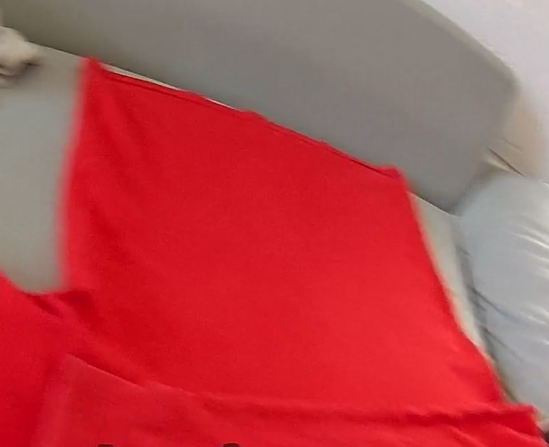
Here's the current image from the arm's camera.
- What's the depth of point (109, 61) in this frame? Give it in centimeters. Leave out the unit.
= 56.5
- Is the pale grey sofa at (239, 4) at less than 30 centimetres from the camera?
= No
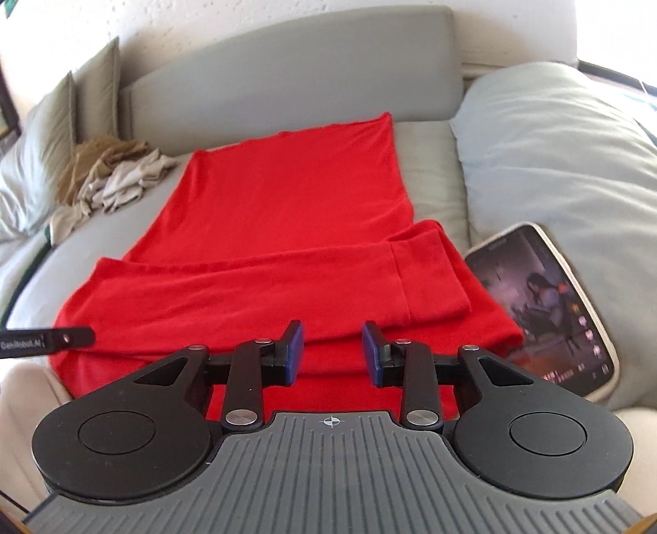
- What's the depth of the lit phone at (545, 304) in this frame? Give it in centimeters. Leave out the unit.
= 18.1
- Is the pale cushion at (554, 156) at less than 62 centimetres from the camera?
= Yes
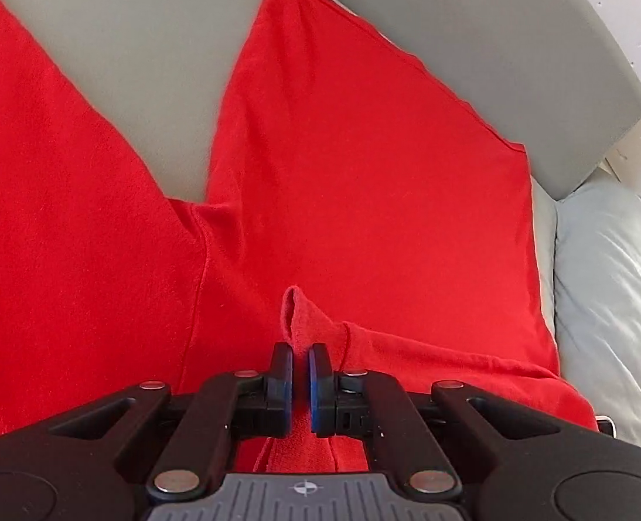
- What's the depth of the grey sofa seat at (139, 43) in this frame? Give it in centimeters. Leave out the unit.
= 24.5
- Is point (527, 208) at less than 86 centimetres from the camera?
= Yes
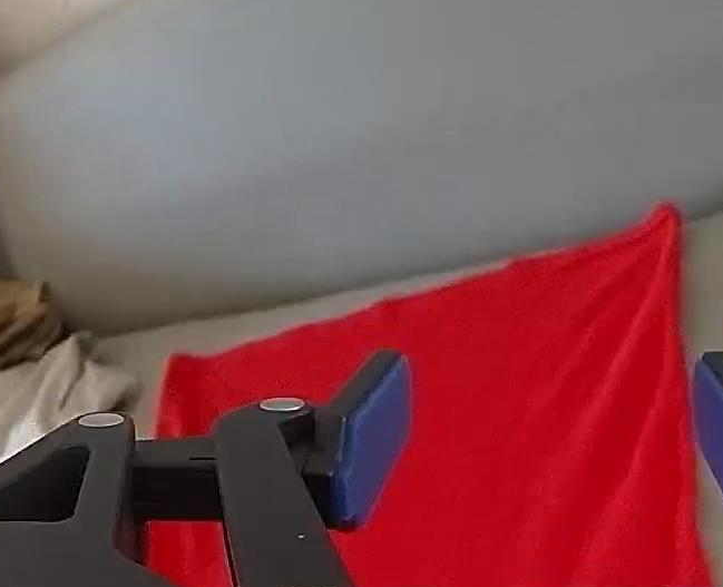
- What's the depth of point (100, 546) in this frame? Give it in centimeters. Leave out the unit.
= 7.4
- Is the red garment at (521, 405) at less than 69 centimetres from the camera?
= Yes
